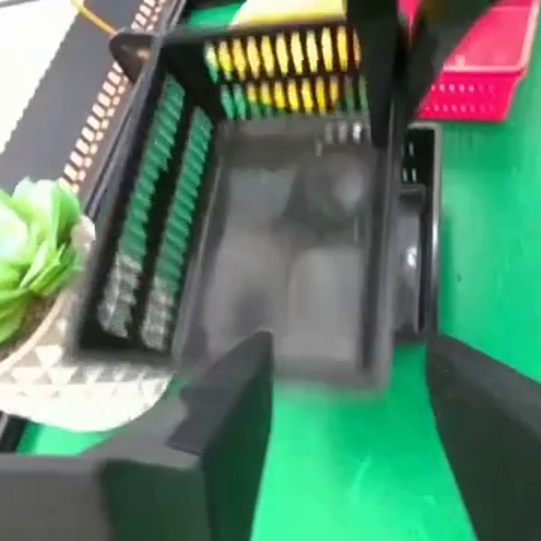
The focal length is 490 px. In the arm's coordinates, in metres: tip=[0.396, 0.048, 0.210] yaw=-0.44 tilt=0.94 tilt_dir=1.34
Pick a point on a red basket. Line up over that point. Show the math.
Red basket: pixel (484, 69)
Where the gripper would land: (420, 496)
Gap right in the picture ≈ 0.082 m
Gap up in the picture ≈ 0.260 m
Picture right, in the arm's axes = (cos(yaw), sin(yaw)) = (cos(-0.44), sin(-0.44)) = (0.905, -0.426)
Picture up, in the arm's axes = (-sin(yaw), cos(yaw)) = (0.426, 0.905)
Move = gap right × picture right + gap up × picture up = 0.082 × (0.905, -0.426) + 0.260 × (0.426, 0.905) = (0.185, 0.200) m
New position = tip + move = (0.396, 0.048) + (0.185, 0.200) = (0.581, 0.248) m
Distance to move = √(0.185² + 0.200²) = 0.272 m
Lined up before the move (within 0.02 m)? 0.272 ≥ 0.02, so no
